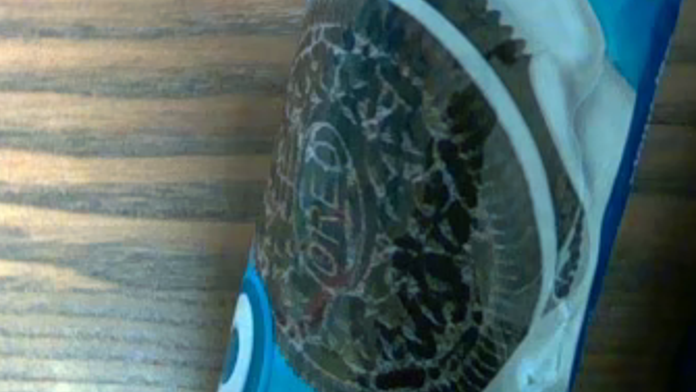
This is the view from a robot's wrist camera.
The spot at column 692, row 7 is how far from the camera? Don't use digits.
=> ten centimetres
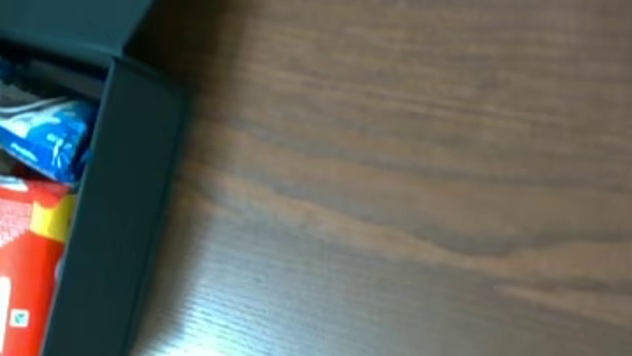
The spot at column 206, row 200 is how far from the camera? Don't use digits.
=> thirty-three centimetres
